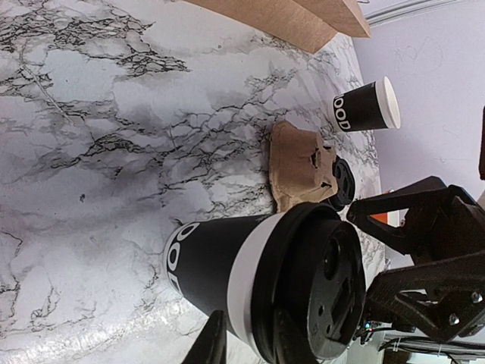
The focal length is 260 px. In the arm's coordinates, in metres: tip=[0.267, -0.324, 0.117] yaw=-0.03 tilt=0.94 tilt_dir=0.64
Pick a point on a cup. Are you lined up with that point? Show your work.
Cup: pixel (367, 108)
Where the gripper would land if lowered vertically: (249, 320)
Gap right in the image ~ 0.304 m
Gap up in the image ~ 0.195 m
Image right, in the arm's axes = (cos(yaw), sin(yaw)) = (cos(-0.03), sin(-0.03)) = (1.000, -0.030)
Image up, in the arm's axes = (-sin(yaw), cos(yaw)) = (0.030, 1.000)
Move = gap right * image right + gap up * image up = 0.304 * (1.000, -0.030) + 0.195 * (0.030, 1.000) = (0.310, 0.186) m
Goal = tip + move = (0.267, -0.324) + (0.310, 0.186) = (0.577, -0.138) m
Length of the move = sqrt(0.310**2 + 0.186**2) = 0.362 m
Lined up (within 0.02 m)? 0.362 >= 0.02, so no
